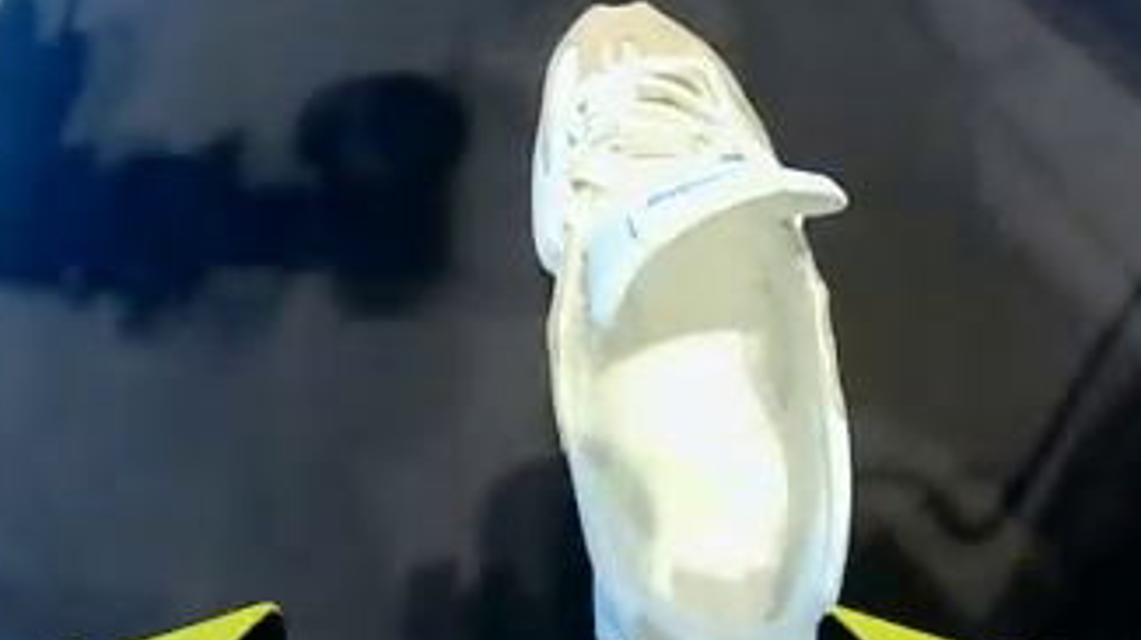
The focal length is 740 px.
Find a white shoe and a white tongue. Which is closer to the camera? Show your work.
White shoe: pixel (754, 582), depth ~ 22.0 cm
White tongue: pixel (638, 232), depth ~ 17.0 cm
Depths: 17.0 < 22.0
Answer: white tongue
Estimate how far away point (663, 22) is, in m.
0.29
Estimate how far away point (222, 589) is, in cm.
31.4
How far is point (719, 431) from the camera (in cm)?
24.6
